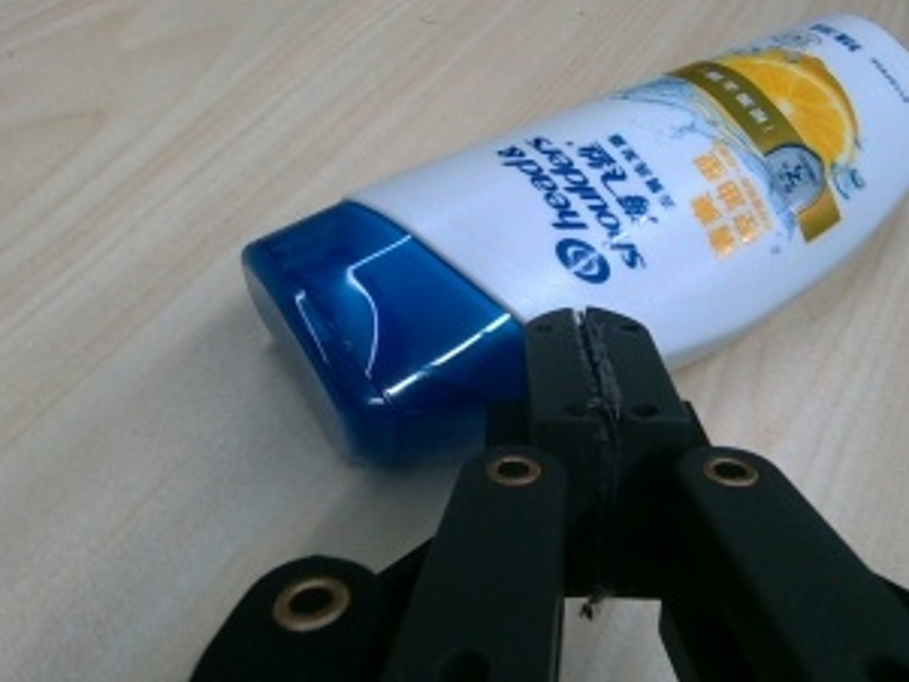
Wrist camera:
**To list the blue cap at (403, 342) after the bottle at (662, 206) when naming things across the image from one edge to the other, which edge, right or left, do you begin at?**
right

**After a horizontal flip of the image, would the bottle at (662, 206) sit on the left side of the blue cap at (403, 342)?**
yes

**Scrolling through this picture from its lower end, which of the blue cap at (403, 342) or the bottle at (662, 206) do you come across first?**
the blue cap

